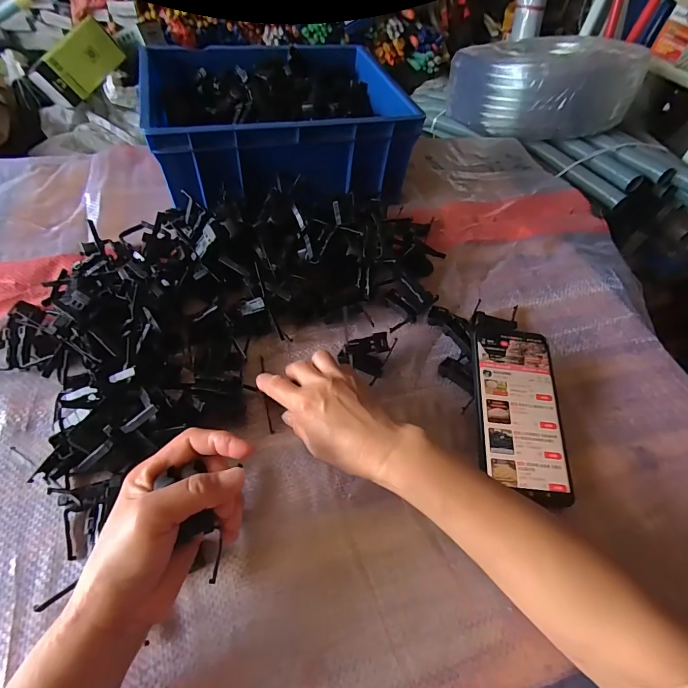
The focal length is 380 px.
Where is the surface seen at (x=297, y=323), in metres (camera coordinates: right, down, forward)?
(-0.053, -0.023, 0.426)

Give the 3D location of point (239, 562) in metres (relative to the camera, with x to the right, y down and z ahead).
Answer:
(-0.079, 0.165, 0.287)

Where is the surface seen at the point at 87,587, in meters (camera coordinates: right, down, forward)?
(-0.133, 0.127, 0.198)

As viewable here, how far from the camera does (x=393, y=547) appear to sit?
30.0 cm

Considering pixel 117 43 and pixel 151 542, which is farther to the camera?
pixel 117 43

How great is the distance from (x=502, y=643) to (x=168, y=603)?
0.735ft

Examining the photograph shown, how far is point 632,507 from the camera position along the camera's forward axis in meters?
0.330

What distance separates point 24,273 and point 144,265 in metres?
0.157

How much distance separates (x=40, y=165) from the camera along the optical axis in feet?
1.831

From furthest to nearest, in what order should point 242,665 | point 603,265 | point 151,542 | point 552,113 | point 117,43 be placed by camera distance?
point 117,43 > point 552,113 > point 603,265 > point 242,665 > point 151,542

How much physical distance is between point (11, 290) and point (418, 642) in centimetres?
51.7

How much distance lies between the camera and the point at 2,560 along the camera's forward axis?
0.895 ft

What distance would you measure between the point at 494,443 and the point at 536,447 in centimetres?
3.9

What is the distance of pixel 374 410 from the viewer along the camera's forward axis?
295 mm

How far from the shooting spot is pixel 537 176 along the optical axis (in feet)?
2.167

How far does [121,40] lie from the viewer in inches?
47.77

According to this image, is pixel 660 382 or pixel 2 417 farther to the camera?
pixel 660 382

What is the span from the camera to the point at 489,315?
0.455m

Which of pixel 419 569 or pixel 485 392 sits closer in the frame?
pixel 419 569

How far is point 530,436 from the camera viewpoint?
0.346 m

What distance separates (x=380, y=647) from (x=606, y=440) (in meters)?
0.280

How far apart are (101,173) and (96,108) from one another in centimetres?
96.2

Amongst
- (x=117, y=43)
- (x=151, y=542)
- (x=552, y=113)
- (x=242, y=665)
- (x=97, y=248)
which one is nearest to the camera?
(x=151, y=542)
